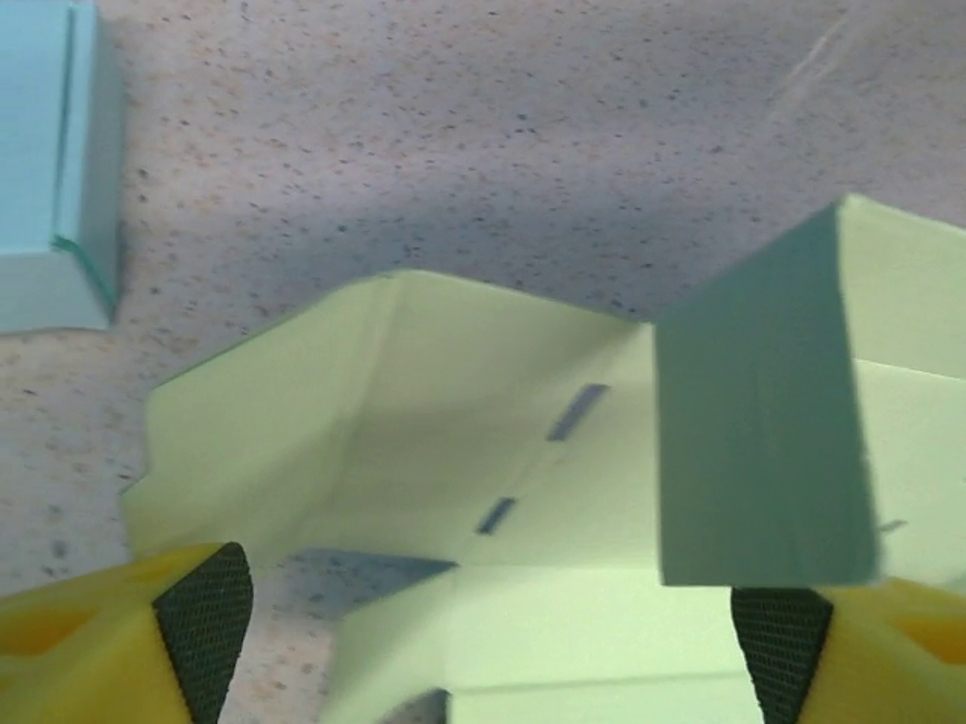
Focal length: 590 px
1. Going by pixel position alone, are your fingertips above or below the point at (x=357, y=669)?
In the shot, the fingertips are above the point at (x=357, y=669).
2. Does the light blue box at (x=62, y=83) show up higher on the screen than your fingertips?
Yes.
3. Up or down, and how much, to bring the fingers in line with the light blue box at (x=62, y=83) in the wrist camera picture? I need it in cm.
Approximately 6.7 cm up.
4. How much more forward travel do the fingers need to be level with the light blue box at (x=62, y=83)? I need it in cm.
Estimated 14.0 cm.
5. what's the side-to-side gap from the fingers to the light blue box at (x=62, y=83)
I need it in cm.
Maybe 14.1 cm to the left.
